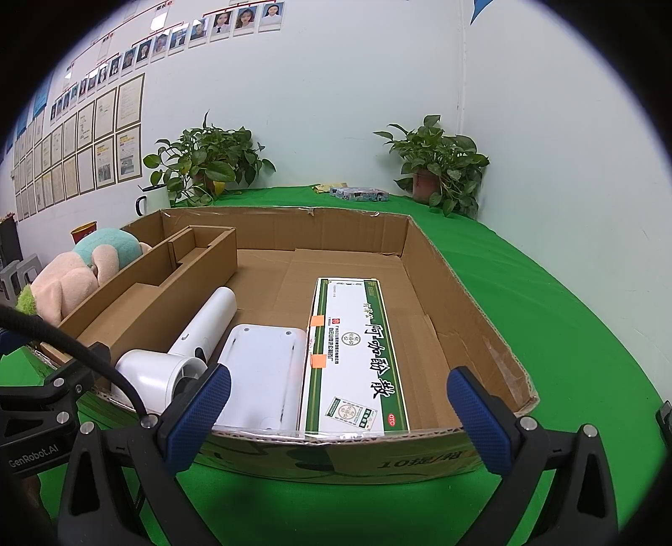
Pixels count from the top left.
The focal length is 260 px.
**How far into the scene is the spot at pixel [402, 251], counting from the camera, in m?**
0.408 meters

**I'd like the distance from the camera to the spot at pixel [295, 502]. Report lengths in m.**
0.112 meters

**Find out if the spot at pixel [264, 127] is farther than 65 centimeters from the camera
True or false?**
true

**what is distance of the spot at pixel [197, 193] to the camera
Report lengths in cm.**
82.2 centimeters

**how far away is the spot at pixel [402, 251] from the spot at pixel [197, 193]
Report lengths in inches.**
32.1 inches

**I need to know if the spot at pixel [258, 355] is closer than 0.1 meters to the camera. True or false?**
false

